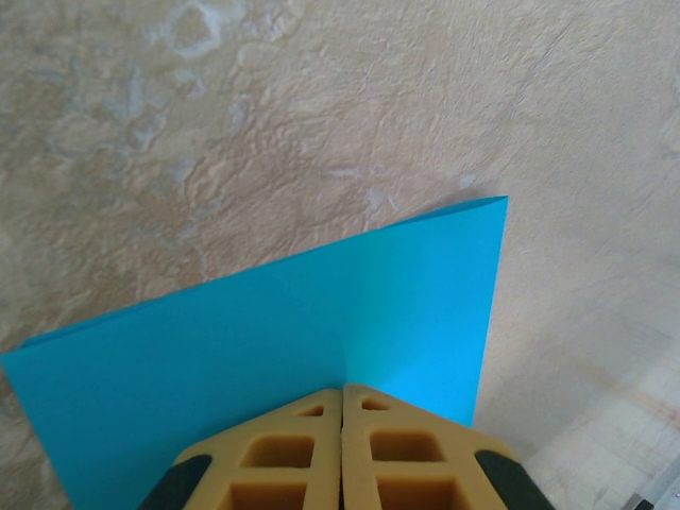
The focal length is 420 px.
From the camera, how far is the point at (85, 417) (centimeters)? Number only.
6.1
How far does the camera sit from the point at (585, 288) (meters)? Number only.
0.155
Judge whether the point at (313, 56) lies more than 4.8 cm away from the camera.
Yes
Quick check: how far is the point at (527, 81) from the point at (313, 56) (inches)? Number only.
2.2
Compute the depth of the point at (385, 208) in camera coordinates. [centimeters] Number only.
8.2
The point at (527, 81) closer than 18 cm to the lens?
Yes
